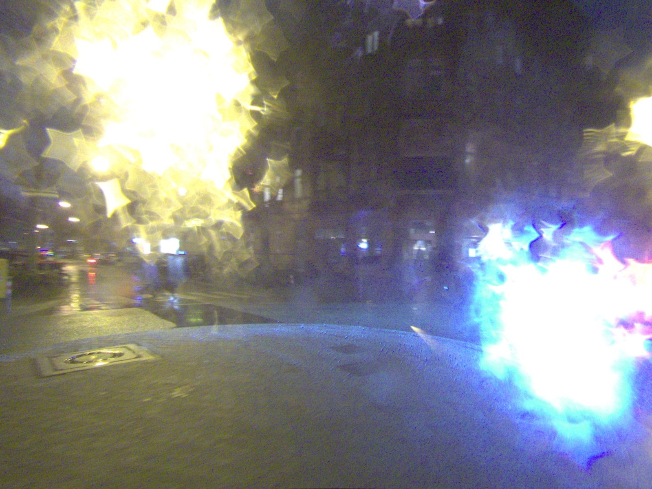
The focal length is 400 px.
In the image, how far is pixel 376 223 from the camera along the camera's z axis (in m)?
24.9

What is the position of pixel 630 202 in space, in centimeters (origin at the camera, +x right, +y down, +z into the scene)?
(2953, -394, 3811)

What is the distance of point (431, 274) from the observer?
19925 mm

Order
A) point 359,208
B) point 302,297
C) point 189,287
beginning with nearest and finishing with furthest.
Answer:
point 302,297 < point 189,287 < point 359,208

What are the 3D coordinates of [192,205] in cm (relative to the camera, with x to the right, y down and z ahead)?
(-1531, -423, 4647)

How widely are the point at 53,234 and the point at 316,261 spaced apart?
13892 mm

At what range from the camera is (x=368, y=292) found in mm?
15162

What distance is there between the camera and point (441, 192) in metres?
20.3

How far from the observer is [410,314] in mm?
9759

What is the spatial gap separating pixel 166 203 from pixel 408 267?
43.5 m

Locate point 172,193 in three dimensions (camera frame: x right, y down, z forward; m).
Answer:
(-19.86, -6.30, 52.63)

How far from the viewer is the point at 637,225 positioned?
37.8m

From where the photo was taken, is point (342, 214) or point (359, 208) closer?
point (359, 208)

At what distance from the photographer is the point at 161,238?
5593cm

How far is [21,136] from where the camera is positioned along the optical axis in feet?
54.3

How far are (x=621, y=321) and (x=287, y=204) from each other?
2270 centimetres

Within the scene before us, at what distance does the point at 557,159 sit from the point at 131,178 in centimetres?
3625

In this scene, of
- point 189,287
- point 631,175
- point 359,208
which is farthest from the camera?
point 631,175

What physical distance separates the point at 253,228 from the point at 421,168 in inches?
698

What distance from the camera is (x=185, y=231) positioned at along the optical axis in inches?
1850

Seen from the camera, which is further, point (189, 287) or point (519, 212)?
point (519, 212)

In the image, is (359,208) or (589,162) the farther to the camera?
(589,162)

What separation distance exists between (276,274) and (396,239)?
6395 millimetres
